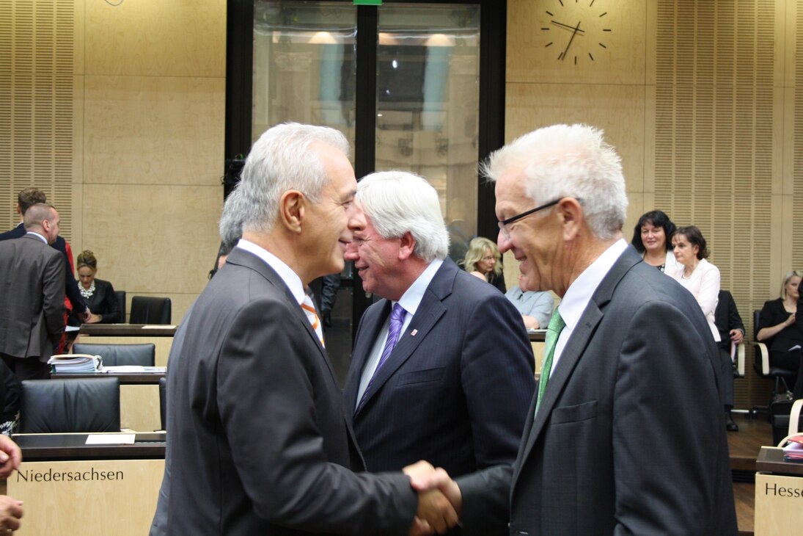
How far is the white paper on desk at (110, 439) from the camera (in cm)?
380.7
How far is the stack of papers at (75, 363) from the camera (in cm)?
537.9
